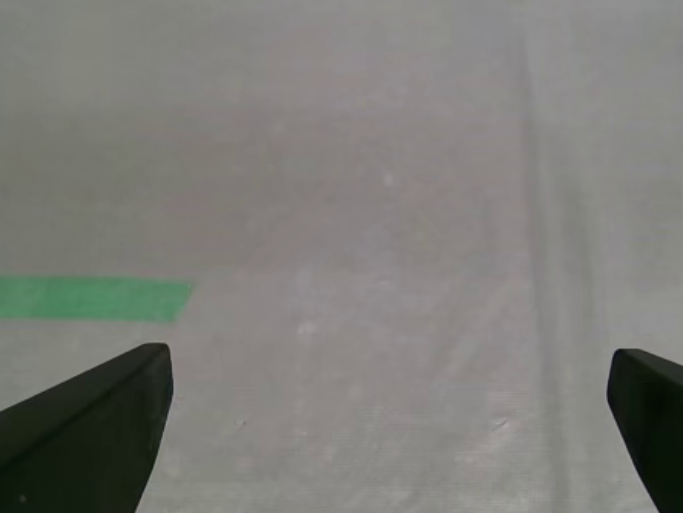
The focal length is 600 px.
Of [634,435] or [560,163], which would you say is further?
[560,163]

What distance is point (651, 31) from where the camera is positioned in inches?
12.48

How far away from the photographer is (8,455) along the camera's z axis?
63mm

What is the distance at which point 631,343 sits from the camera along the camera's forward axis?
27.0cm

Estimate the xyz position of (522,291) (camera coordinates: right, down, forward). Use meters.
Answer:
(0.084, 0.016, 0.273)

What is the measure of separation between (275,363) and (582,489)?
0.142 meters

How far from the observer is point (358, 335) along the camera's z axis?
26.3 cm

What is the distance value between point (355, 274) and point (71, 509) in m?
0.202

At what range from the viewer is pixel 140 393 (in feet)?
0.296

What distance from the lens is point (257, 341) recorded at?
0.258 m

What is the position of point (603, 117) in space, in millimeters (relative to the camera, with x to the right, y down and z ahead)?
(133, -71, 301)

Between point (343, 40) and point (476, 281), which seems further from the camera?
point (343, 40)

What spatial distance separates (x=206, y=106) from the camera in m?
0.286

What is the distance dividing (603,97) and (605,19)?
48 mm

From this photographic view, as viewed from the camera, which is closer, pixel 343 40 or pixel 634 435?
pixel 634 435

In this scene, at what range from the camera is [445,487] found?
0.248 meters

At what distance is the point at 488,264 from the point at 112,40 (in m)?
0.213

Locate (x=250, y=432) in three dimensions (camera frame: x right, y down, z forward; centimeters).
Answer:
(-3.8, 7.4, 24.8)

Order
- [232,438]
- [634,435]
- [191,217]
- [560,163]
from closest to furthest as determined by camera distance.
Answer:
[634,435]
[232,438]
[191,217]
[560,163]

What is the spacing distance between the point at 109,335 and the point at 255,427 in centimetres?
7.4

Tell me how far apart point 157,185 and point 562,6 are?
9.11 inches

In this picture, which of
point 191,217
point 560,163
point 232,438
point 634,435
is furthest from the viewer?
point 560,163

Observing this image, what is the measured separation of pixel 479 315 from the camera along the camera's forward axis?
0.269m
